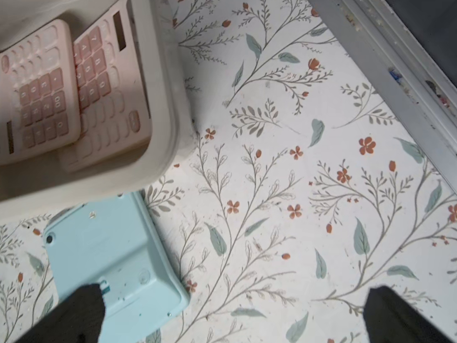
In the direction the gripper is pointing, how far off is the pink calculator at pixel (21, 83)? A rough figure will do. Answer in a sentence.
Counting only the direction the gripper points, the pink calculator at pixel (21, 83) is ahead of the jaw tips by 232 mm.
In the direction the gripper is pointing, how far off is the light blue calculator at pixel (105, 250)? A rough figure will do. Answer in a sentence.
Counting only the direction the gripper points, the light blue calculator at pixel (105, 250) is ahead of the jaw tips by 149 mm.
Compute the lateral displacement of the pink calculator at pixel (21, 83) from the center of the fingertips. A rough figure will do. Answer in a sentence.
Taken left-right from the claw, the pink calculator at pixel (21, 83) is located 234 mm left.
The light blue calculator at pixel (105, 250) sideways from the fingers: how far? A rough figure will do. Answer in a sentence.
Centering the tool tip on the light blue calculator at pixel (105, 250) calls for a sideways translation of 138 mm left.
